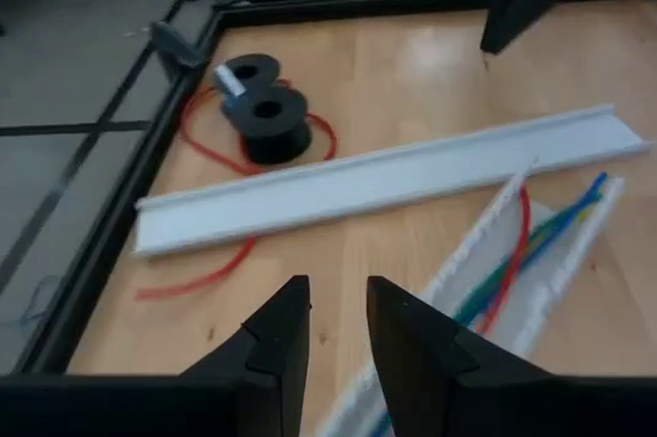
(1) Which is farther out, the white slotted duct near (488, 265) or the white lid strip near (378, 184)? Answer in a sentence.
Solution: As for the white slotted duct near (488, 265) and the white lid strip near (378, 184), the farther away is the white lid strip.
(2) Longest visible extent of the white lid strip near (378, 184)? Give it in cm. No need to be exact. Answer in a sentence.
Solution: In the real world, the longest dimension of the white lid strip near (378, 184) is about 39 cm.
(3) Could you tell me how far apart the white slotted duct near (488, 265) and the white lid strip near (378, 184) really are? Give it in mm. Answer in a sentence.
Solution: From the white slotted duct near (488, 265) to the white lid strip near (378, 184) it is 100 mm.
